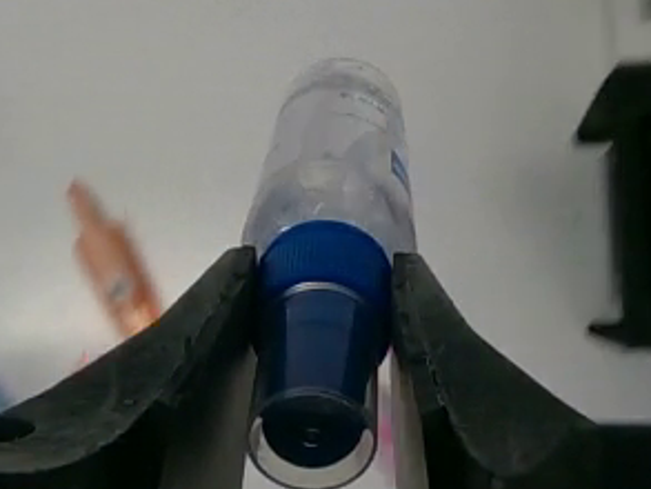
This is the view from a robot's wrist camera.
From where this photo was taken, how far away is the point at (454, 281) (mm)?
Its depth is about 467 mm.
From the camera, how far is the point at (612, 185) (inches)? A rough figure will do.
The point at (612, 185) sits about 14 in away.
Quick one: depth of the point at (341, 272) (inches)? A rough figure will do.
It's about 5 in away.
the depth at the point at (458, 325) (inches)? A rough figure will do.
About 4 in.
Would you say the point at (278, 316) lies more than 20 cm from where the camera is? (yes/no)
No.
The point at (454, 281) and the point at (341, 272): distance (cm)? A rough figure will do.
About 34 cm apart.
